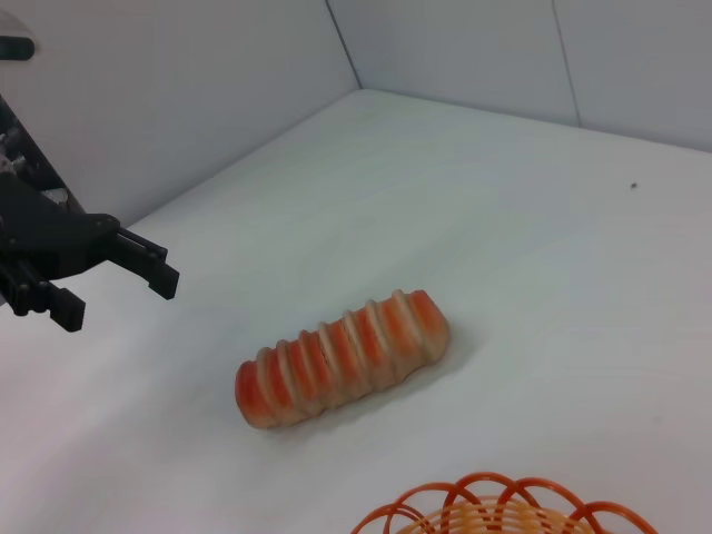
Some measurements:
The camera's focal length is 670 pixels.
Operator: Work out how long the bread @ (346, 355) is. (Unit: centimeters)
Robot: 14 cm
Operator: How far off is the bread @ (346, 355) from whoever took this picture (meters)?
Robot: 0.42 m
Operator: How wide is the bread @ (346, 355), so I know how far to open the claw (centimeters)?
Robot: 5 cm
